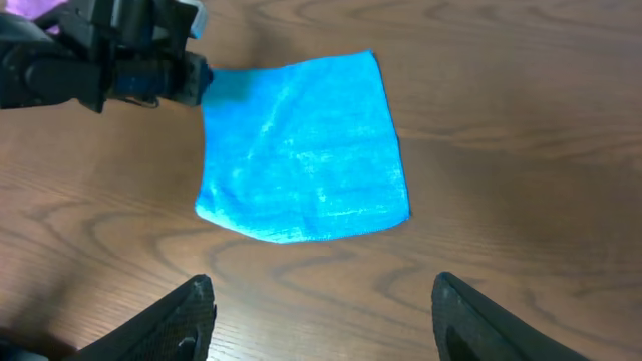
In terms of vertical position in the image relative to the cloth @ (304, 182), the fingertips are further down.
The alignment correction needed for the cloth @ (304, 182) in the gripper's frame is 2.2 cm to the left and 12.9 cm down.
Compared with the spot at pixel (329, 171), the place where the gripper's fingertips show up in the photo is lower.
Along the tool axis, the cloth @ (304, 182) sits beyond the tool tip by 35.6 cm.
